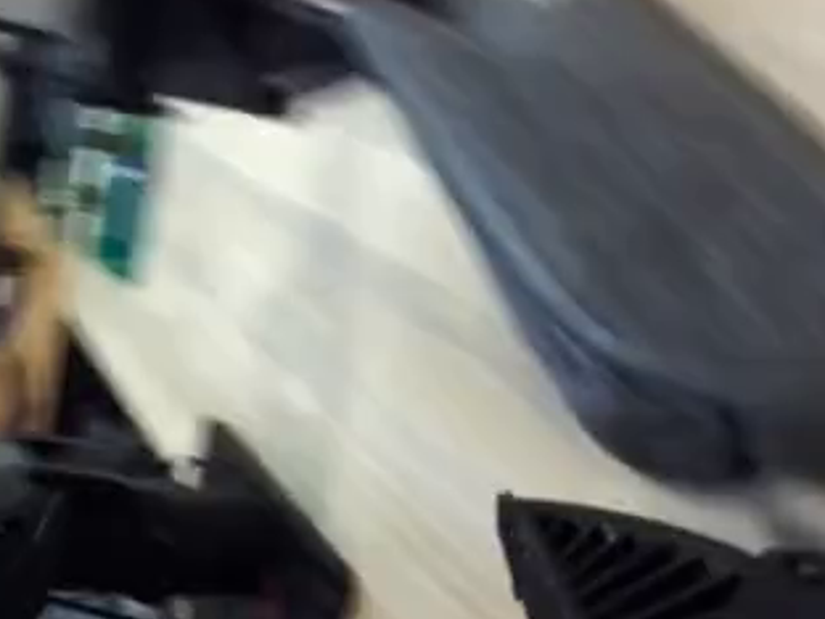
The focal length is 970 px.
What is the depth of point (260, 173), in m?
0.599
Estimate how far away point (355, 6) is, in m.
0.314
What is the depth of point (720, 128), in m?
0.245
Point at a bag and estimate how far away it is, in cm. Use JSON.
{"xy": [657, 257], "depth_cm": 22.9}
